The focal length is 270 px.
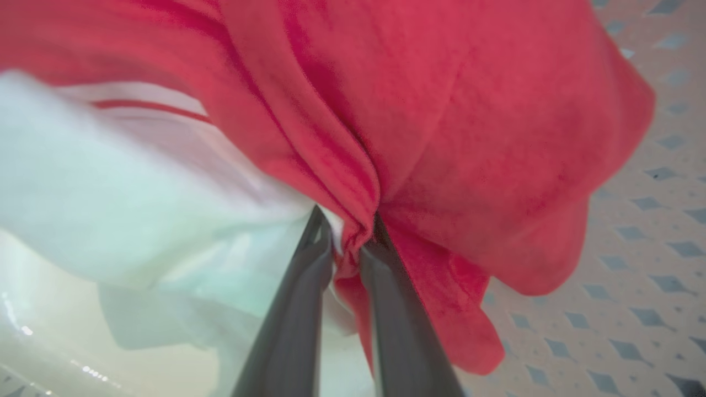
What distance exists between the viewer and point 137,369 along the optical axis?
0.121 m

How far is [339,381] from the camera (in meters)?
0.129

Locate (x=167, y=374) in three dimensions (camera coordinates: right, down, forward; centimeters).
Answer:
(-9.0, 9.0, 12.5)

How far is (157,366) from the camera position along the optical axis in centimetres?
12.4

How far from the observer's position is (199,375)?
0.127m

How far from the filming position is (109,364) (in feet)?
0.381

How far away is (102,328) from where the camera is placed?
120 millimetres

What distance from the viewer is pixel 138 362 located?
122 millimetres

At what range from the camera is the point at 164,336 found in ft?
0.415

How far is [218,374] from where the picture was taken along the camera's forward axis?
129 millimetres
